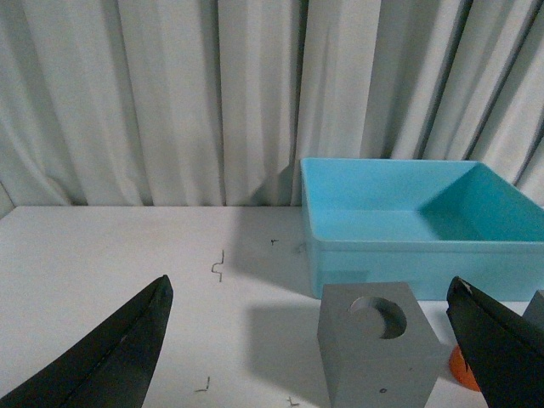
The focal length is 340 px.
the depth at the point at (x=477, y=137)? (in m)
The depth is 0.577 meters.
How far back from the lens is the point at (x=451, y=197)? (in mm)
The depth is 598 millimeters.
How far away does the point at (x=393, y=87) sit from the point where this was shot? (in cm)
It's 52.6 centimeters away.
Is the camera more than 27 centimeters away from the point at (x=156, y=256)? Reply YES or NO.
YES
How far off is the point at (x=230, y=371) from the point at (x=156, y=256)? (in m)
It's about 0.225 meters.
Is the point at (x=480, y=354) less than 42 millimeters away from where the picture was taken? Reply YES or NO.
NO
